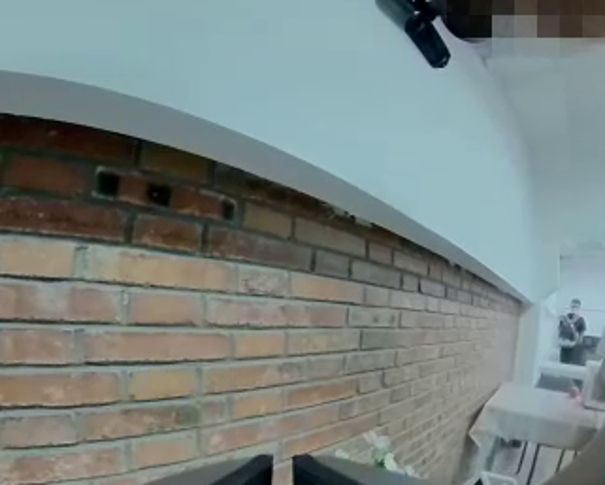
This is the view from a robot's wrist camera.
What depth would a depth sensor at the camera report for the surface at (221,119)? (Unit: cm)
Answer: 34.3 centimeters
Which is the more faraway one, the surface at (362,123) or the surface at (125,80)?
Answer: the surface at (362,123)
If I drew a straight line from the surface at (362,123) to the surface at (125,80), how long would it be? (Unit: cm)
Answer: 40.5 centimeters
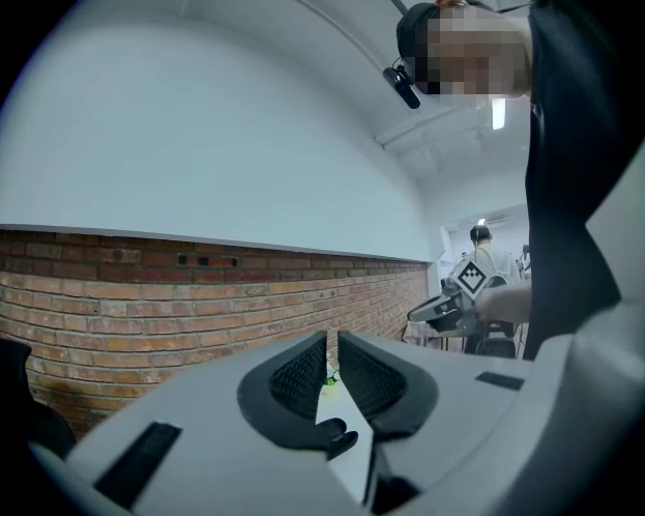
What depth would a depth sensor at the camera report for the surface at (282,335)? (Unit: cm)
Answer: 67.1 centimeters
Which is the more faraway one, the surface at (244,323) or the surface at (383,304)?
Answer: the surface at (383,304)
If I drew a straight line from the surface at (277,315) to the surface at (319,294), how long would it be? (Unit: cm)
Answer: 26.2 centimeters
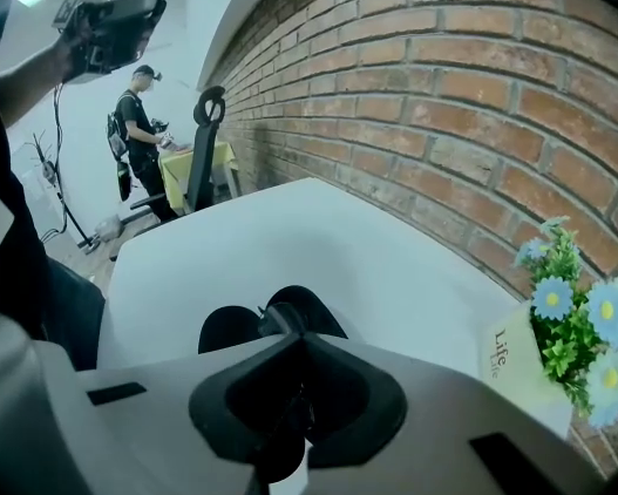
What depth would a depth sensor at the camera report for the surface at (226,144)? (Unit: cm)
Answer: 139.9 centimeters
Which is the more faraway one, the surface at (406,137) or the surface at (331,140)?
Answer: the surface at (331,140)
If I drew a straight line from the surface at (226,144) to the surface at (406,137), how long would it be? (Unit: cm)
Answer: 162.9 centimeters
